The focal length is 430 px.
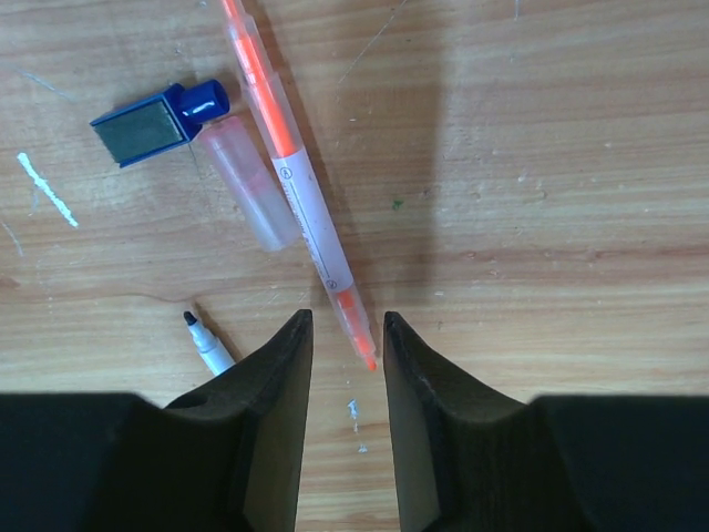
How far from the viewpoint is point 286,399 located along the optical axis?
0.281 feet

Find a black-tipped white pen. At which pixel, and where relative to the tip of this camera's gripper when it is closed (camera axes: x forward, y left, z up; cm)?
(208, 344), offset (1.1, 4.7, -1.1)

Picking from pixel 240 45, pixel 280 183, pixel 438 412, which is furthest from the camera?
pixel 280 183

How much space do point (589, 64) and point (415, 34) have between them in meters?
0.046

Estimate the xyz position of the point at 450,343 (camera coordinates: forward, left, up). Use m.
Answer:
(0.168, -0.039, -0.031)

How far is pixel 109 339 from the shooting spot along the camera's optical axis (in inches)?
6.67

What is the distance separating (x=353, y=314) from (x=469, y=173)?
0.061 m

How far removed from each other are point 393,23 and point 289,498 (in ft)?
0.371

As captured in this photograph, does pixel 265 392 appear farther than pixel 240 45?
No

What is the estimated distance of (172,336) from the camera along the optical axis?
16.8 cm

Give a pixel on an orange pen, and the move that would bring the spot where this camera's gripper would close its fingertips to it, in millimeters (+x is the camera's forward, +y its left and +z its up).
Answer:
(297, 188), offset (-28, 9, 40)

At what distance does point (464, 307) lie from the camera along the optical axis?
0.158m

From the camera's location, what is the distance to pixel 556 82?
11.2 centimetres

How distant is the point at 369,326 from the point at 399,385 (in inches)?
2.20

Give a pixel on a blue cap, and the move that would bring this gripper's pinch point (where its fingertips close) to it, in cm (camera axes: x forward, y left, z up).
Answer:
(161, 120), offset (-4.2, 4.1, 5.5)

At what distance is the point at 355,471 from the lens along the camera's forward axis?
22.4 centimetres

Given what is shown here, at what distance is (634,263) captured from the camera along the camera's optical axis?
145 millimetres

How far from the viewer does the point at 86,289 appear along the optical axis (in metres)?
0.155

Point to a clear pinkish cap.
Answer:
(249, 183)

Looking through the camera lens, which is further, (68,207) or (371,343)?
(371,343)

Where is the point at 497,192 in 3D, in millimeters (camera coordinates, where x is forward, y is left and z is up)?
(131, -44, 22)
